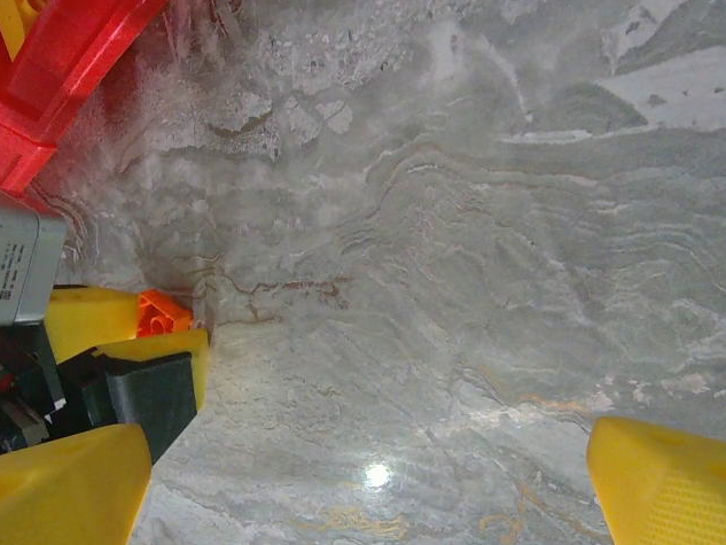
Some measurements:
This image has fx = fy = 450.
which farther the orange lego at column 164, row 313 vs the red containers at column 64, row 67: the orange lego
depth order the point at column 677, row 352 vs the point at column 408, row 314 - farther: the point at column 408, row 314
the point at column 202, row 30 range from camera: 19.7 cm
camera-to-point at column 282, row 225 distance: 19.7 cm
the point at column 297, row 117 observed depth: 18.1 cm
